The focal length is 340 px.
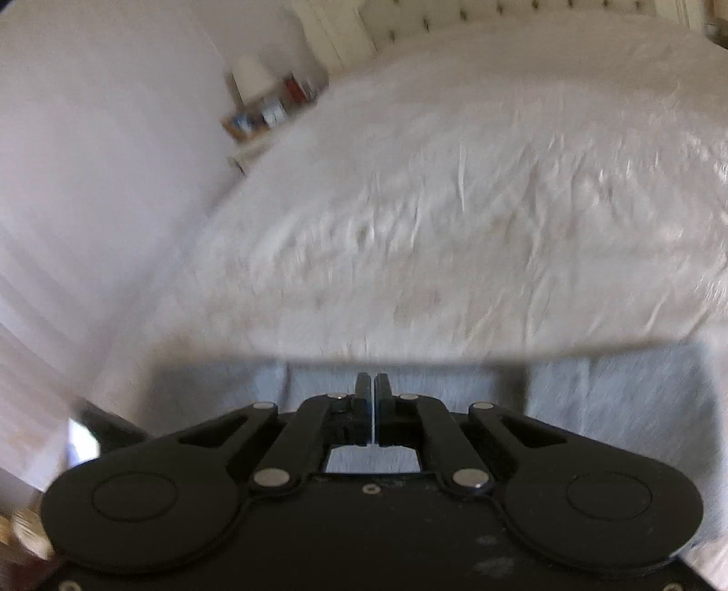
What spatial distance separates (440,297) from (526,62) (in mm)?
705

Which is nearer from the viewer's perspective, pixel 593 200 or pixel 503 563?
pixel 503 563

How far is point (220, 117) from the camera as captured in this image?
1450 mm

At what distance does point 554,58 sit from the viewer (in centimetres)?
56.6

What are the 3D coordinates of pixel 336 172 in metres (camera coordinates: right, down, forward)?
(-0.065, -0.237, 0.584)

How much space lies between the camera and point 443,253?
35.8 cm

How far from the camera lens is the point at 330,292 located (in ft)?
1.305

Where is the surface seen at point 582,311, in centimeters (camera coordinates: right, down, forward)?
(17.9, 0.8, 24.7)

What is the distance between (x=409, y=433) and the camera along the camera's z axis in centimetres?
9.3

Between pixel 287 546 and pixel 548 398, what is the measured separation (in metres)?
0.234

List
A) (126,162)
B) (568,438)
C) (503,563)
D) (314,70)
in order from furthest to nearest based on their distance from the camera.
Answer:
(314,70)
(126,162)
(568,438)
(503,563)

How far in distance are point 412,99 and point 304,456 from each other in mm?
788

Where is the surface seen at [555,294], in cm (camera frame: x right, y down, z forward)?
(16.3, -0.6, 26.9)

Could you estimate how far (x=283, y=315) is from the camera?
408mm

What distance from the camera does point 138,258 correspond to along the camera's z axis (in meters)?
1.197

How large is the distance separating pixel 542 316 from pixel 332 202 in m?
0.374

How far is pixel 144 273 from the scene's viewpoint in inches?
48.10

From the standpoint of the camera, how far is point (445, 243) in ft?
1.204

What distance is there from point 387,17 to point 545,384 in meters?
1.436

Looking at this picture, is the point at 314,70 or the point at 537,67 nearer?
the point at 537,67

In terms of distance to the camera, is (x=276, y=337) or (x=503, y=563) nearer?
(x=503, y=563)

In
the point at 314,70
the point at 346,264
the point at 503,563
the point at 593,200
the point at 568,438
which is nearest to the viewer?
the point at 503,563

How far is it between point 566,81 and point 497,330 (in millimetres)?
597
